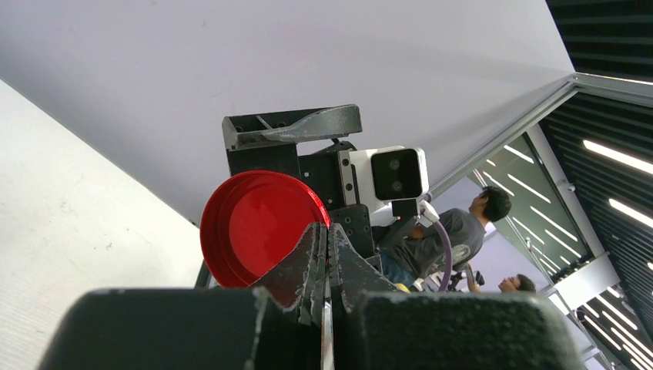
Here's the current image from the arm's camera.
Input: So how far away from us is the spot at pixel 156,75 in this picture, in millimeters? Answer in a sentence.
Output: The distance between the lens and the spot at pixel 156,75 is 628 mm.
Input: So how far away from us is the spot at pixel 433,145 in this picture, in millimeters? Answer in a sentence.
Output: The distance between the lens and the spot at pixel 433,145 is 757 mm.
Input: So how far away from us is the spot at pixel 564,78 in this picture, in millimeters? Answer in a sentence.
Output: The distance between the lens and the spot at pixel 564,78 is 712 mm.
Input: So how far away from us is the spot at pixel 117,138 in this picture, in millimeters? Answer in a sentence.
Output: The distance between the lens and the spot at pixel 117,138 is 670 mm.
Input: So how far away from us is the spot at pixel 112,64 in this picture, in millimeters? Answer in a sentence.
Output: The distance between the lens and the spot at pixel 112,64 is 609 mm.
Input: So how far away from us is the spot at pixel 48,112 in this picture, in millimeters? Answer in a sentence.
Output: The distance between the lens and the spot at pixel 48,112 is 636 mm.
